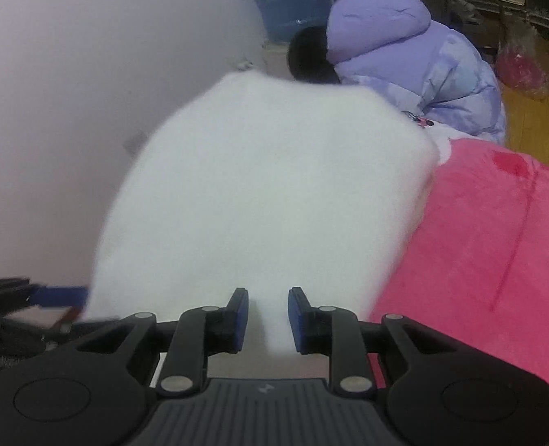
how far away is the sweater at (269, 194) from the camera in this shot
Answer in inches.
about 7.5 inches
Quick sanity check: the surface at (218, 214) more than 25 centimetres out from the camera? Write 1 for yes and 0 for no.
0
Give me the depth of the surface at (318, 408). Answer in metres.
about 0.052 metres
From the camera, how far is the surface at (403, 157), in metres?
about 0.187 metres
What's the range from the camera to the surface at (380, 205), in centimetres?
about 17.4 centimetres
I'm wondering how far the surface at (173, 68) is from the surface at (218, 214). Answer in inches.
about 40.1 inches
